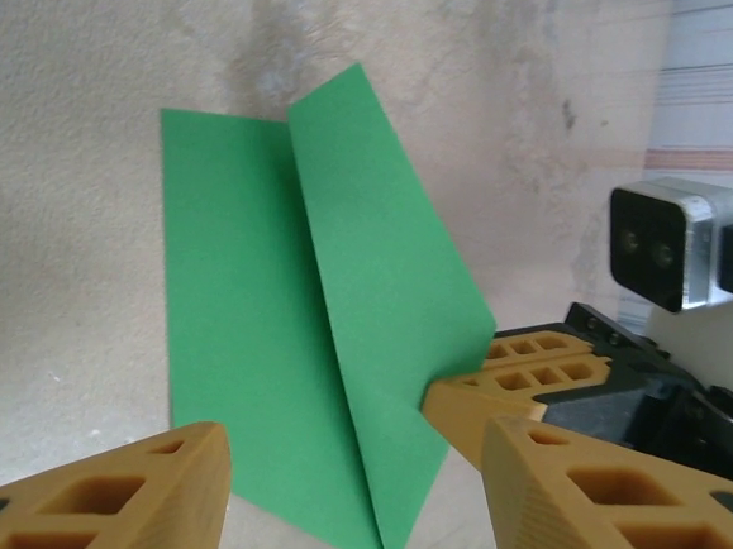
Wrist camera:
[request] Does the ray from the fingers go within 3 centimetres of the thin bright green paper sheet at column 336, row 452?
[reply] No.
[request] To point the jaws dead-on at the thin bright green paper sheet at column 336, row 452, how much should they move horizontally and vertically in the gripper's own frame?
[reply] 0.5 centimetres to the left / 7.8 centimetres down.
